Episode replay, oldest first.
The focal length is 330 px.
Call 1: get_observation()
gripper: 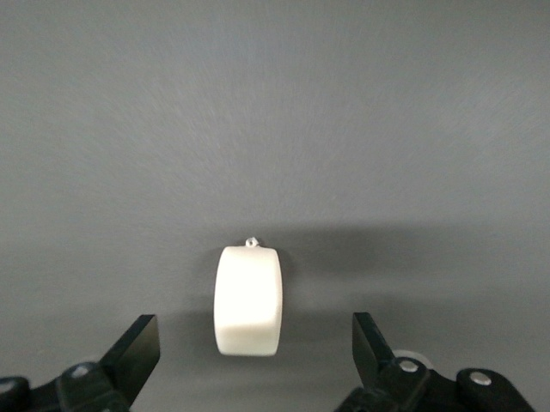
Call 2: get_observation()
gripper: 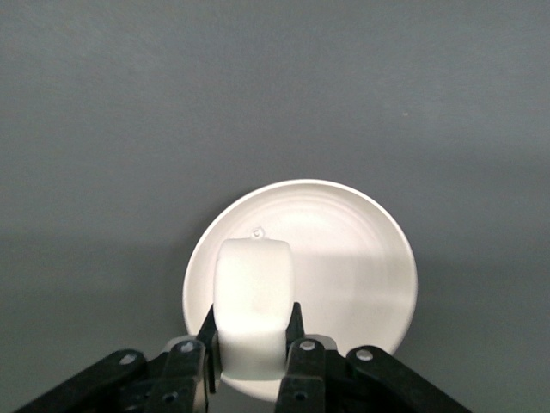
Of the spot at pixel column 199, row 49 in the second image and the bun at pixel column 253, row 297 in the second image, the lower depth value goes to the bun at pixel column 253, row 297 in the second image.
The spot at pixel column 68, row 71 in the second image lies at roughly 10.1 inches from the camera.
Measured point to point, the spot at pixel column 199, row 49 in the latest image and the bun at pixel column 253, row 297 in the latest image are 8.5 inches apart.
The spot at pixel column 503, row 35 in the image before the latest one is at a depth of 8.0 inches.
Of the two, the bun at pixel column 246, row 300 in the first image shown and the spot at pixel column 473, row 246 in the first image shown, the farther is the spot at pixel column 473, row 246 in the first image shown.
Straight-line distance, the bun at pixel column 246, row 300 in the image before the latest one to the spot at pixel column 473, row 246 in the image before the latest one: 5.9 inches.
